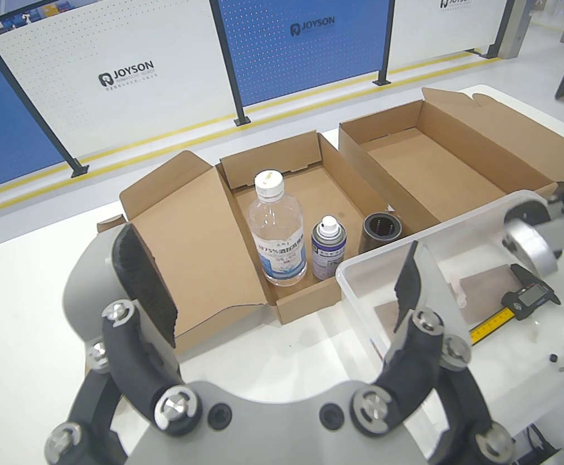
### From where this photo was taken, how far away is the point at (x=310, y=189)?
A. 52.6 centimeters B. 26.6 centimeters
A. 52.6 centimeters

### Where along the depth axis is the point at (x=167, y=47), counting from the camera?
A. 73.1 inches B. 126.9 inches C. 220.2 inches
A. 73.1 inches

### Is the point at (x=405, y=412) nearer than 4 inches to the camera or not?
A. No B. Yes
B. Yes

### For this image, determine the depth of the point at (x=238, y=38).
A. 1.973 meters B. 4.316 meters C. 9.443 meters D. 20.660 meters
A. 1.973 meters

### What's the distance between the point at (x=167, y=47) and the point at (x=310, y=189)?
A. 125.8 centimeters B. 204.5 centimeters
B. 204.5 centimeters

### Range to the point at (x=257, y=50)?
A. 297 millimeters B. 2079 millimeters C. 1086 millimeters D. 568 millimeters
B. 2079 millimeters

